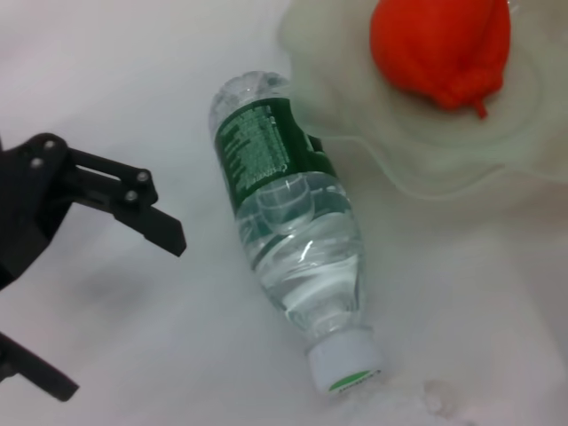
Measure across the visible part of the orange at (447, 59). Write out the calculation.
Actual span ~ 7.5 cm
Edges: (374, 59), (507, 59)
Span in pixels = 507 - 374 = 133 px
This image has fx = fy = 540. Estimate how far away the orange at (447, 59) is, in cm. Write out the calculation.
Distance from the camera = focal length * actual span / span in pixels = 540 * 7.5 / 133 = 30.5 cm
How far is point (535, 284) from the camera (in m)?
0.263
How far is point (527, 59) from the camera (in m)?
0.326
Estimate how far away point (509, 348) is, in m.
0.251
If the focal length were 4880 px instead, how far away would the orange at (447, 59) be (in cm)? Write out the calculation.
Distance from the camera = focal length * actual span / span in pixels = 4880 * 7.5 / 133 = 275.2 cm
